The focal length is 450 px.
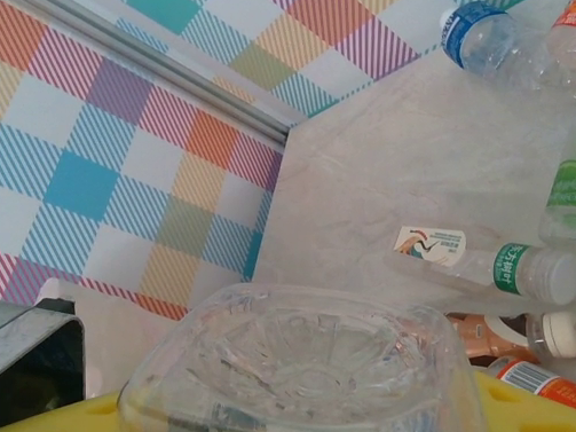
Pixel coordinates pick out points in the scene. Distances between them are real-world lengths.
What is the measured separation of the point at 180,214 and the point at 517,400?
0.734 meters

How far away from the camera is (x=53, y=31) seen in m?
0.707

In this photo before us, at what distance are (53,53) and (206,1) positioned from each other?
26.0cm

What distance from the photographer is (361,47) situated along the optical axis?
2.144 ft

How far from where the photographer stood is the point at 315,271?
0.623 m

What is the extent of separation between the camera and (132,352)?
43.6cm

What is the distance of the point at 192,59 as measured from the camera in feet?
2.524

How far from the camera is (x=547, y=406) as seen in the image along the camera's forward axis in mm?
75

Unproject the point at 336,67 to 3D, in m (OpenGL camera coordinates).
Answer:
(0.074, 0.229, -0.702)

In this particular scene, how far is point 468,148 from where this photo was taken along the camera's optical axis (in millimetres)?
483

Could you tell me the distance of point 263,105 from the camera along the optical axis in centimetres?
85.1

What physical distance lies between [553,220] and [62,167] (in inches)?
25.41

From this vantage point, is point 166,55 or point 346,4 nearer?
point 346,4

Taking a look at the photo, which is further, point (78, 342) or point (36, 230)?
point (36, 230)

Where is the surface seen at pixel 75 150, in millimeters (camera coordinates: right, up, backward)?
(-328, 100, -695)

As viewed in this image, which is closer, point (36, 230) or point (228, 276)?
point (36, 230)

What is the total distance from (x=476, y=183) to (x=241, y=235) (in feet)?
1.569
